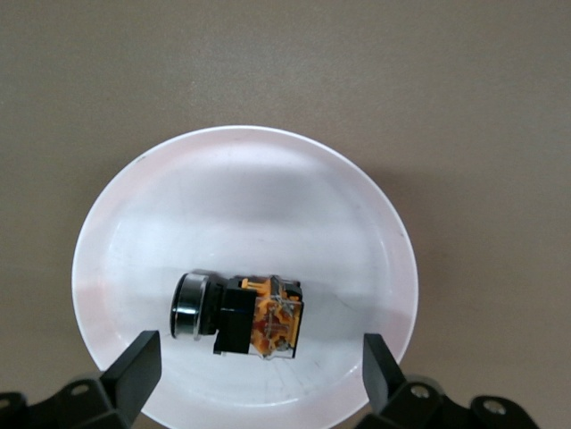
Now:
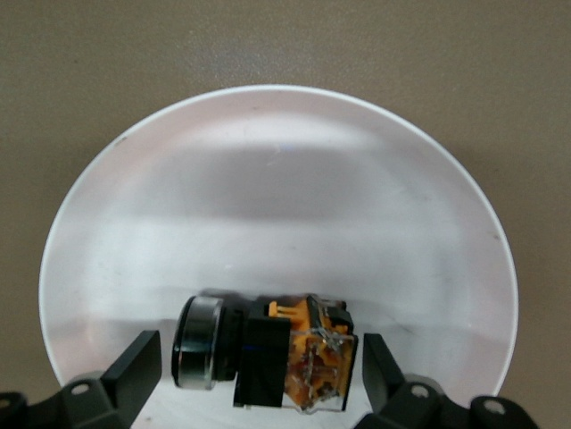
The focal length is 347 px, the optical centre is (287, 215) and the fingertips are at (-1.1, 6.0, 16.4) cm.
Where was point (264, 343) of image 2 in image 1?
[237, 306]
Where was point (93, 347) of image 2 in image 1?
[107, 311]
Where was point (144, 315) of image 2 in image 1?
[148, 287]
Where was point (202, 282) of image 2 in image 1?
[193, 264]
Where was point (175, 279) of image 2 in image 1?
[173, 261]
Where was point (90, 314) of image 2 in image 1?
[106, 285]
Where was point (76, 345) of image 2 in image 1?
[94, 308]
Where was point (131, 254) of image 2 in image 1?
[140, 241]
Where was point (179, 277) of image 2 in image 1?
[176, 260]
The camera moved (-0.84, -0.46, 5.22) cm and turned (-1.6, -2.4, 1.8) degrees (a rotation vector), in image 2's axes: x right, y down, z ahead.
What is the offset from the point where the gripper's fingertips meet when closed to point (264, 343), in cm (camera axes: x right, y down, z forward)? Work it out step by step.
Match in image 1: (237, 306)
Lens distortion: small
Without the rotation = (237, 306) rotated by (1.6, 2.4, -1.8) degrees = (255, 297)
Disparity in y = 297 − 343 = -46 px
Pixels from centre = 297 − 215 = 82 px
Depth = (focal length × move down − pixels from centre × move ahead) ÷ disparity = (347 × (-0.46) − 82 × 5.22) ÷ (-46) = (-159.62 − 428.04) ÷ (-46) = -587.66 ÷ (-46) = 12.8 cm
Right of the camera = (x − centre x) × depth ÷ focal length = (264 − 287) × 12.8 ÷ 347 = -0.8 cm
Down from the camera = (y − centre y) × depth ÷ focal length = (343 − 215) × 12.8 ÷ 347 = 4.7 cm
From the fingertips = (right, down, depth) − fingertips = (-0.8, 4.7, 12.8) − (-1.1, 6.0, 16.4) = (0.3, -1.3, -3.6) cm
Between the fingers? maybe
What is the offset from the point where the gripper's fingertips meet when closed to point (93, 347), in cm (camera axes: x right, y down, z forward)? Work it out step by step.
Match in image 1: (107, 311)
Lens distortion: small
Without the rotation = (107, 311) rotated by (1.6, 2.4, -1.8) degrees = (129, 304)
Disparity in y = 304 − 347 = -43 px
Pixels from centre = 304 − 215 = 89 px
Depth = (focal length × move down − pixels from centre × move ahead) ÷ disparity = (347 × (-0.46) − 89 × 5.22) ÷ (-43) = (-159.62 − 464.58) ÷ (-43) = -624.2 ÷ (-43) = 14.5 cm
Right of the camera = (x − centre x) × depth ÷ focal length = (93 − 287) × 14.5 ÷ 347 = -8.1 cm
Down from the camera = (y − centre y) × depth ÷ focal length = (347 − 215) × 14.5 ÷ 347 = 5.5 cm
From the fingertips = (right, down, depth) − fingertips = (-8.1, 5.5, 14.5) − (-1.1, 6.0, 16.4) = (-7.0, -0.5, -1.9) cm
Between the fingers? no
